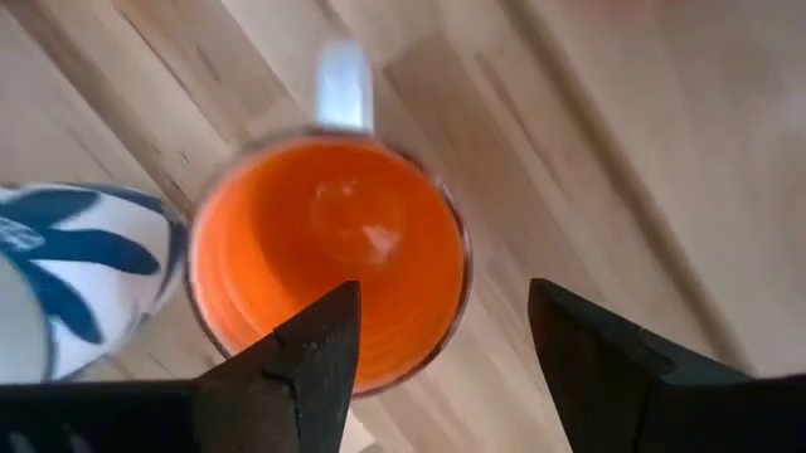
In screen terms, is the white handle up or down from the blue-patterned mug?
up
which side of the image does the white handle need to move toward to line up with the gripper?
right
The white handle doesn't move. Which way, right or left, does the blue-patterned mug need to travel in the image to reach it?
right
